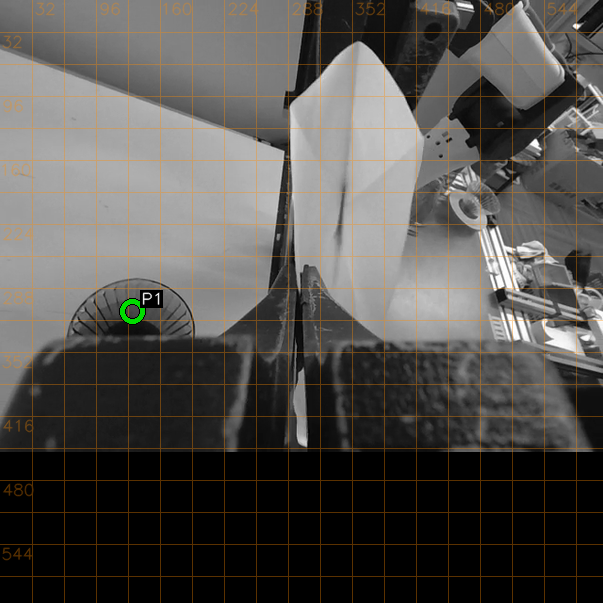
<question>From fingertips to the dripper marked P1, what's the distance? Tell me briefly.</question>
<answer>My estimate: 262 millimeters.</answer>
